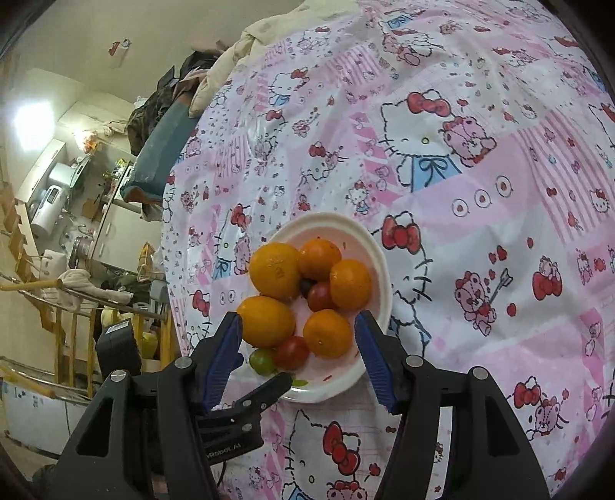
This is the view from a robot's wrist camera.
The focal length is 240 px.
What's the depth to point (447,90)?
Around 6.8 inches
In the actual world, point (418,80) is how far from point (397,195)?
Around 6.5 inches
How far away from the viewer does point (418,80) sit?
Around 7.9 inches
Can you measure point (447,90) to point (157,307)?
Around 89.1 inches
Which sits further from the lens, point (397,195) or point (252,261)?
Point (252,261)
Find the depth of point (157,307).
Around 71.6 inches
